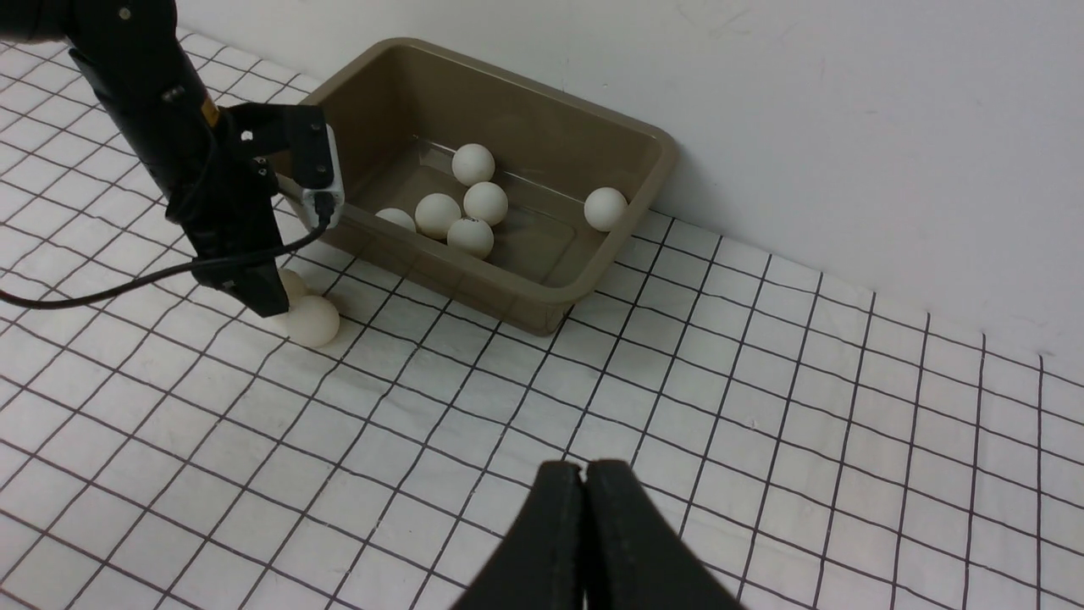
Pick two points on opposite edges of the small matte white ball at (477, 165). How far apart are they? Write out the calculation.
Real span ≈ 3.9 cm
Edge pixels: (452, 165), (494, 165)
Span in the image = 494 - 452 = 42 px
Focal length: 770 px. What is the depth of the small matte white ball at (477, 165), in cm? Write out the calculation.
Distance = focal length × real span / span in the image = 770 × 3.9 / 42 = 71.5 cm
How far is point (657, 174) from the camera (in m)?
0.635
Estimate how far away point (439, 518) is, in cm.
52.8
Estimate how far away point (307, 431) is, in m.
0.563
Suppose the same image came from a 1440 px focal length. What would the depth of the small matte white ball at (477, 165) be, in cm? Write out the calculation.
Distance = focal length × real span / span in the image = 1440 × 3.9 / 42 = 133.7 cm
